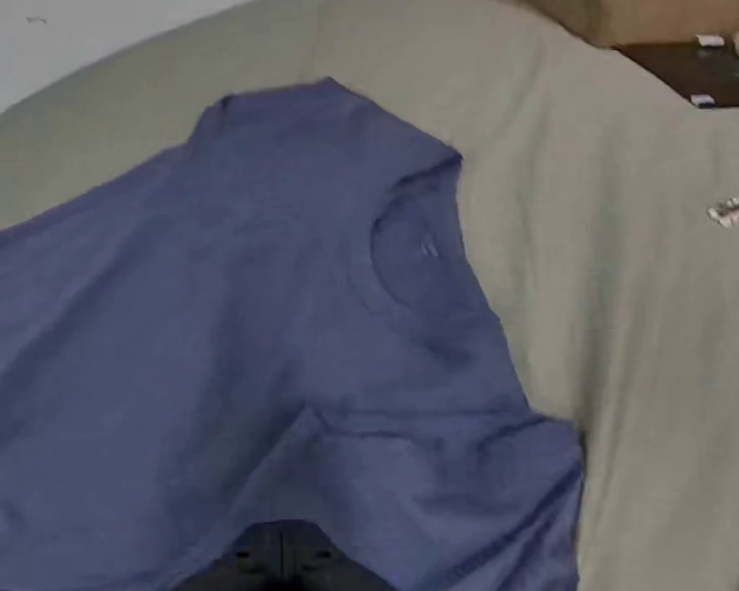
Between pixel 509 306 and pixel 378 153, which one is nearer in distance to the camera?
pixel 509 306

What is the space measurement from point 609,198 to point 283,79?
0.425m

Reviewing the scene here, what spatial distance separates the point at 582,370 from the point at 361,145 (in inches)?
11.34

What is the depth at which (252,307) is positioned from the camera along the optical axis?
339mm

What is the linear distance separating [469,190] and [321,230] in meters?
0.124

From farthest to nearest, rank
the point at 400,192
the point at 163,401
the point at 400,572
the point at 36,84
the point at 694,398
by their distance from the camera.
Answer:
1. the point at 36,84
2. the point at 400,192
3. the point at 163,401
4. the point at 694,398
5. the point at 400,572

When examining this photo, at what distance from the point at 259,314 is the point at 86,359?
5.90 inches

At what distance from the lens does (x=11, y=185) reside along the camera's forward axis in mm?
592

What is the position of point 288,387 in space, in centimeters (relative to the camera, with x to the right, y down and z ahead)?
(-4.9, 5.6, 28.7)

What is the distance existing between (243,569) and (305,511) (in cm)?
16.2

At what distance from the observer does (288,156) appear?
45.8cm

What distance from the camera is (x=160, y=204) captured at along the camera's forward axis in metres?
0.448

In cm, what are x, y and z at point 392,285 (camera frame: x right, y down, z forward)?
(1.6, -0.7, 33.3)

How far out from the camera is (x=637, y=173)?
1.219 ft

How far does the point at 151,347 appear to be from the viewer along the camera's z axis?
33.1cm

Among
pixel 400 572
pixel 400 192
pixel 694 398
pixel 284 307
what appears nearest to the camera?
pixel 400 572

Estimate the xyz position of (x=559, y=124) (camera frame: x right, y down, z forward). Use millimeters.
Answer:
(185, -162, 427)

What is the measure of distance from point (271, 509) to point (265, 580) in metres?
0.173

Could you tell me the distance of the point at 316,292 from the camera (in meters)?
0.339

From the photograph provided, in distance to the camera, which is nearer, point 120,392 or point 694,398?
point 694,398

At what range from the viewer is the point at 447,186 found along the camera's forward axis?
1.276 feet

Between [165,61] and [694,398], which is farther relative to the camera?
[165,61]

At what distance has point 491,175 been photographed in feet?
1.281
